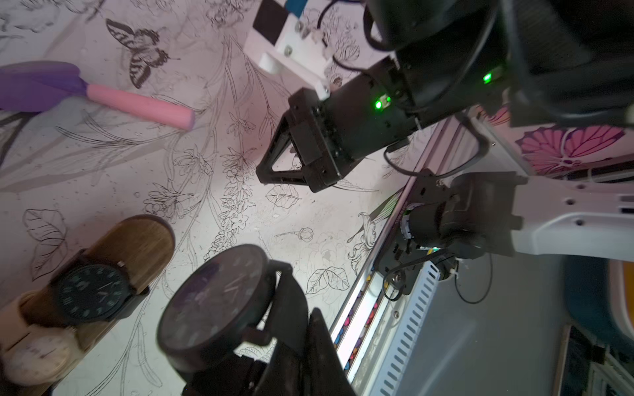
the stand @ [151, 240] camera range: 18.5 cm
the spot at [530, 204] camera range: 22.0 cm
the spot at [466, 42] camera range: 12.5 cm
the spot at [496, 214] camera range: 23.4 cm
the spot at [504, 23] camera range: 10.3 cm
